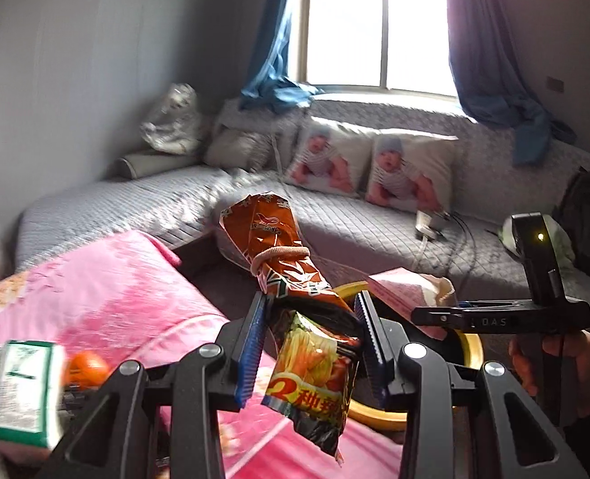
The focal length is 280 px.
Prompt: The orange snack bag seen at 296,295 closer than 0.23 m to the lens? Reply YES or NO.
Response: YES

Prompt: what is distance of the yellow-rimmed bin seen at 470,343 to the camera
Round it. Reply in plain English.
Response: The distance from the camera to the yellow-rimmed bin seen at 470,343 is 0.3 m.

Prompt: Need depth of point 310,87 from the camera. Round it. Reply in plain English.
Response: From the viewpoint of this photo, point 310,87 is 1.8 m away.

